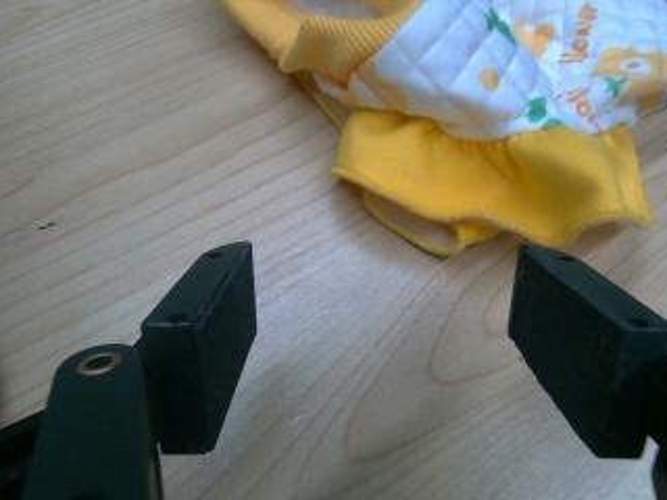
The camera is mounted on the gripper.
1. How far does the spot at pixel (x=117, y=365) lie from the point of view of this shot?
6.3 centimeters
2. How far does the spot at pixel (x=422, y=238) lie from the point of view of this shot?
13.9 centimeters
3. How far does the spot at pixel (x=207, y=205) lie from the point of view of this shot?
14.6 centimeters
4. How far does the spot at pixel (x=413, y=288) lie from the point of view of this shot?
13.4 centimeters
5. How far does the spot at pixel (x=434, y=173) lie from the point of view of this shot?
13.8 centimeters
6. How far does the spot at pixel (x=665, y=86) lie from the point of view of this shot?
14.8 centimeters
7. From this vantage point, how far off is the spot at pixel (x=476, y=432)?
11.4 centimeters
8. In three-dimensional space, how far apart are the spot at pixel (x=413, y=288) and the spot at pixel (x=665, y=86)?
11.0 centimeters
